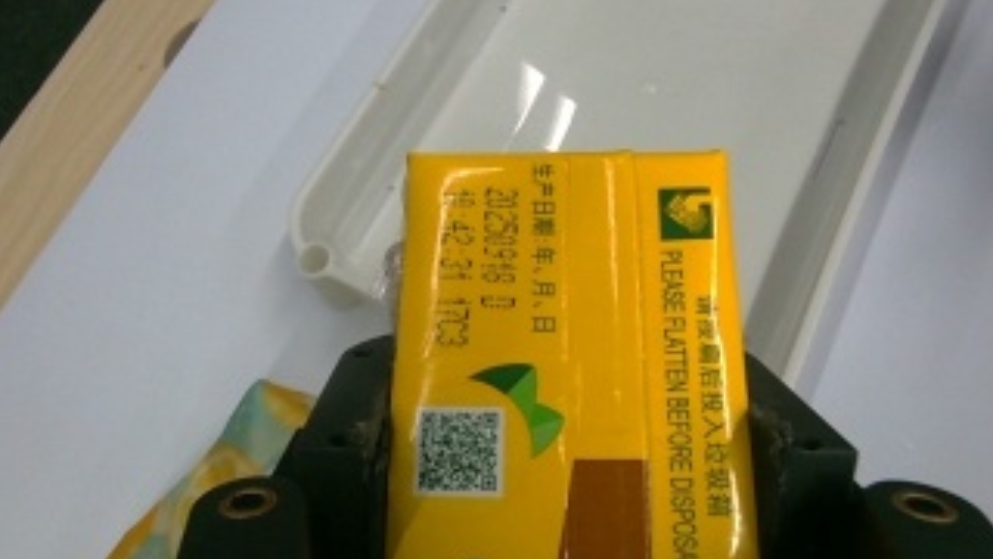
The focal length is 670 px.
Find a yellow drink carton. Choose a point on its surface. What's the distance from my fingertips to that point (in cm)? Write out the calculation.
Where the fingertips would meet: pixel (545, 383), depth ~ 11.2 cm
Yellow drink carton: pixel (578, 439), depth ~ 7.8 cm
Forward = object depth - fingertip depth = 7.8 - 11.2 = -3.4 cm
Right of the fingertips ~ 0.1 cm
Down from the fingertips ~ 0.4 cm
Distance = sqrt(forward**2 + right**2 + down**2) = sqrt((-3.4)**2 + 0.1**2 + 0.4**2) = 3.4 cm
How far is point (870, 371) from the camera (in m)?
0.269
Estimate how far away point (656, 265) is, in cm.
8.3
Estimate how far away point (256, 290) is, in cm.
31.1
